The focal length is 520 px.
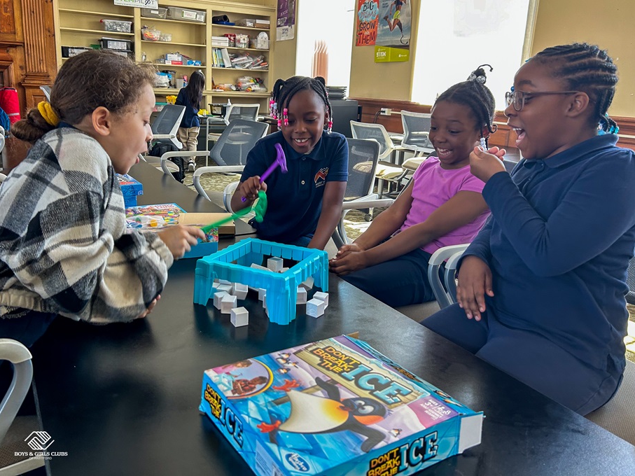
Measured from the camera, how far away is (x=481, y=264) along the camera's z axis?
47.3 inches

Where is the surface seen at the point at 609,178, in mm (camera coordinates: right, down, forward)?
(571, -116, 1009)

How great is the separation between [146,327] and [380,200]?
4.87ft

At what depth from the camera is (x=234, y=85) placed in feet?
28.1

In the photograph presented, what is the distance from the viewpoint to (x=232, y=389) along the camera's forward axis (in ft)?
1.98

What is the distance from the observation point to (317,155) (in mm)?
1804

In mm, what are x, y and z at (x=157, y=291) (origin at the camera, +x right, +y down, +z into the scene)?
(-269, 90, 868)

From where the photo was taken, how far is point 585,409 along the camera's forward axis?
982 millimetres

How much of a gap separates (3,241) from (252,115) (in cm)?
629

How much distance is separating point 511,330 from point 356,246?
2.06 feet

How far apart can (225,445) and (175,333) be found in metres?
0.32

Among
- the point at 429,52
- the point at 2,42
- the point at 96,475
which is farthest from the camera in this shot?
the point at 2,42

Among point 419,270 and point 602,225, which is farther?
point 419,270

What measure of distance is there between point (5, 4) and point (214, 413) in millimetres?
7958

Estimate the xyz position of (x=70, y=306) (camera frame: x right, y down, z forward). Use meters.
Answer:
(-0.37, 0.10, 0.77)

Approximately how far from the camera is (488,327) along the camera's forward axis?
118 cm

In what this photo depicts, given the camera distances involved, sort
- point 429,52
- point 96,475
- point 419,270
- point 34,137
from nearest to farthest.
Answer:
1. point 96,475
2. point 34,137
3. point 419,270
4. point 429,52

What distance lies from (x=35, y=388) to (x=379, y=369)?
0.48m

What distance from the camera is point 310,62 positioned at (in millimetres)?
7746

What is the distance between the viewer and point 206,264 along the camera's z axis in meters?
0.97

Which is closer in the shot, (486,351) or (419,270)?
(486,351)

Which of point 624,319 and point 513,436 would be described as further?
point 624,319

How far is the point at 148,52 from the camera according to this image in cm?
789
